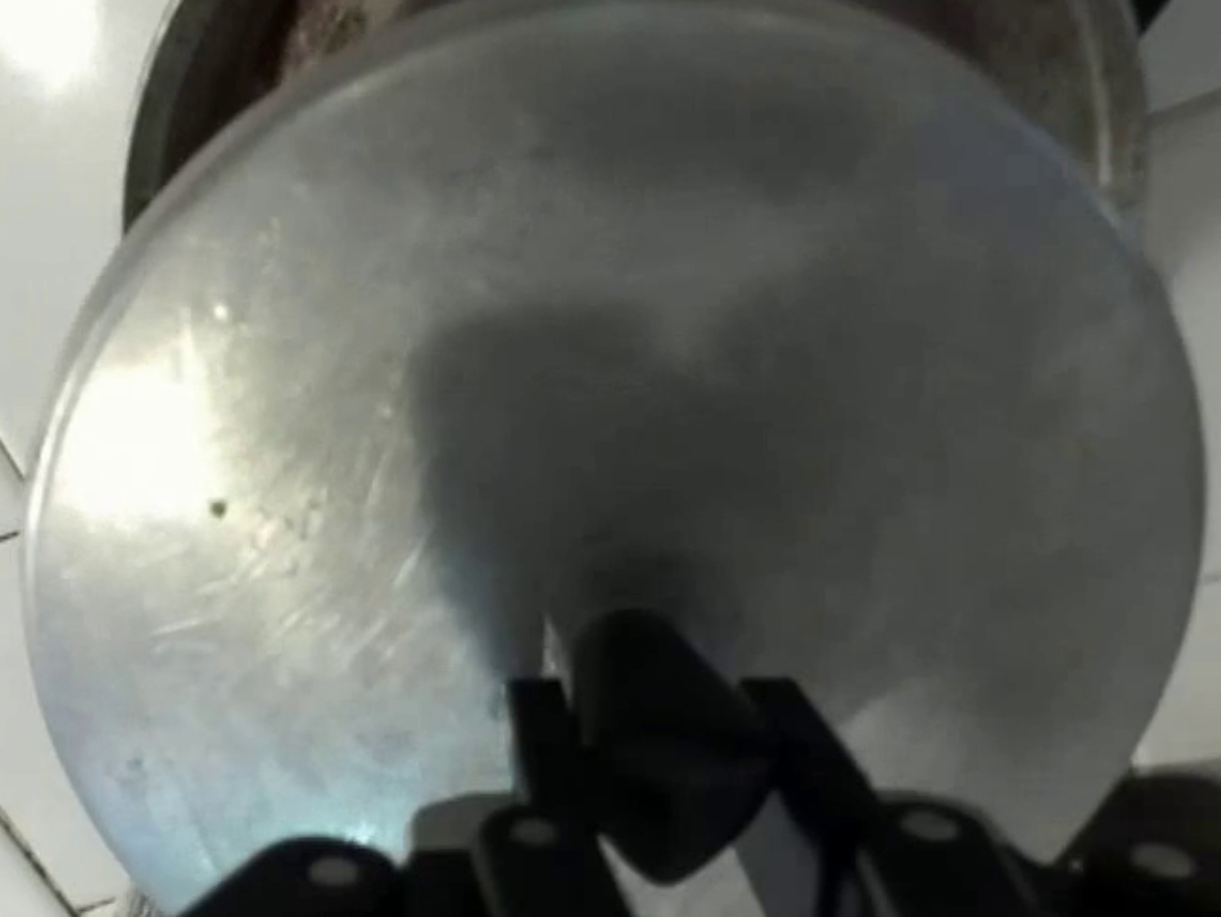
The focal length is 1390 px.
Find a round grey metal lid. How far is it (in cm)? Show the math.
Position in the image: (634, 307)
Edges: (44, 465), (1191, 389)
Size in pixels = sqrt((1191 - 44)**2 + (465 - 389)**2) = 1150 px
Real size ~ 13.7 cm
Depth = focal length * real size / size in pixels = 1390 * 13.7 / 1150 = 16.6 cm
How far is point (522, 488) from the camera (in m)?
0.168
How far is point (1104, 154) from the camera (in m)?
0.211
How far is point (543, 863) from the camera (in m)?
0.122
